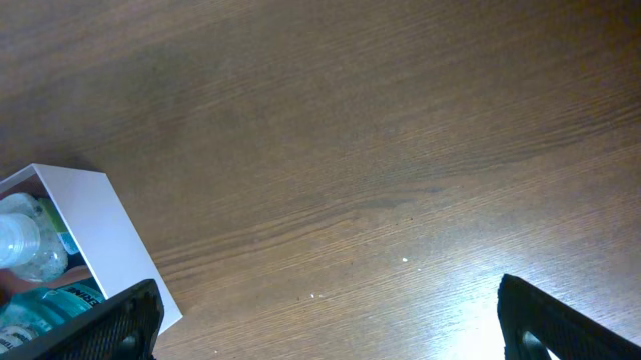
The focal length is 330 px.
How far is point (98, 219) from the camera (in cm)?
32.1
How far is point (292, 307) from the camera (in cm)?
35.7
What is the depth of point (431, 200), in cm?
35.9
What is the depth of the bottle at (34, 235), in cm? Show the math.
Actual size ≈ 6.8 cm
Endpoints: (34, 199), (34, 281)
Apparent size = 281 - 199 = 82 px
Depth = focal length × actual size / apparent size = 330 × 6.8 / 82 = 27.4 cm
